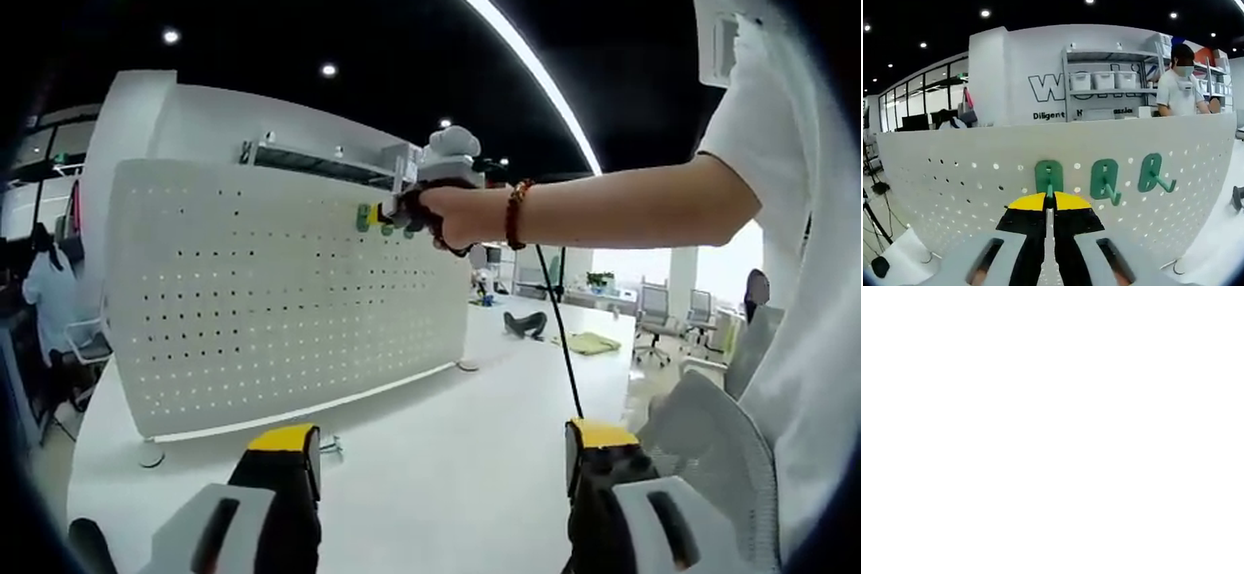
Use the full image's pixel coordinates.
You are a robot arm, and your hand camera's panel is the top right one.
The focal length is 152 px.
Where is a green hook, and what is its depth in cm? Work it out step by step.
Position in the image: (1048, 178)
Edge pixels: (1036, 183), (1063, 183)
Size in the image = 1063 - 1036 = 27 px
Real size: about 2.4 cm
Distance = focal length * real size / size in the image = 152 * 2.4 / 27 = 13.5 cm
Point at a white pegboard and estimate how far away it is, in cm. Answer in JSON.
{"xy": [961, 174], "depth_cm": 14.3}
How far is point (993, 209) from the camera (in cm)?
14.6
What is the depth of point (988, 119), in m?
2.366
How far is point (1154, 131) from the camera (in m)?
0.119
